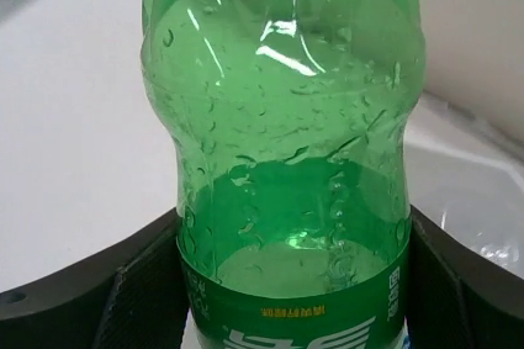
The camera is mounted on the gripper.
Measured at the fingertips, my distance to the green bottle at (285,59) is 7 centimeters.
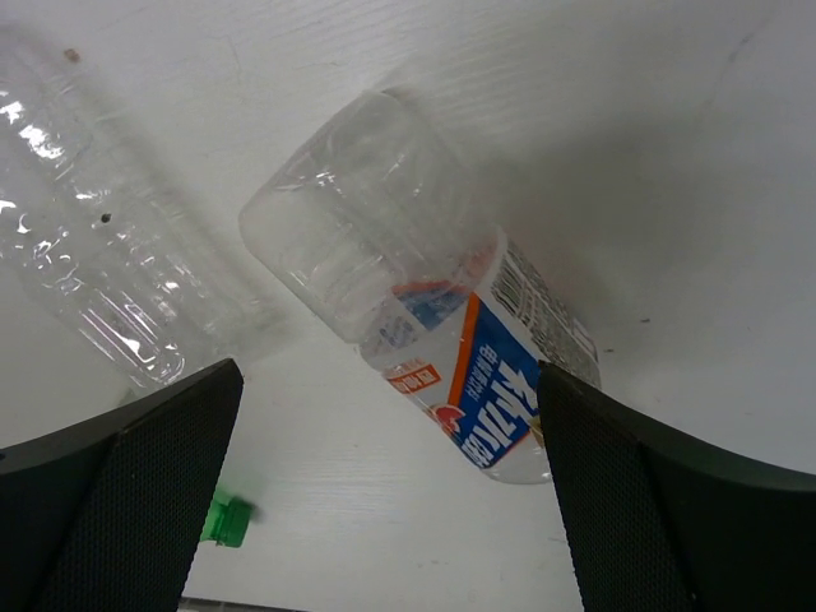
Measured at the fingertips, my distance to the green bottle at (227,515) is 30 centimeters.
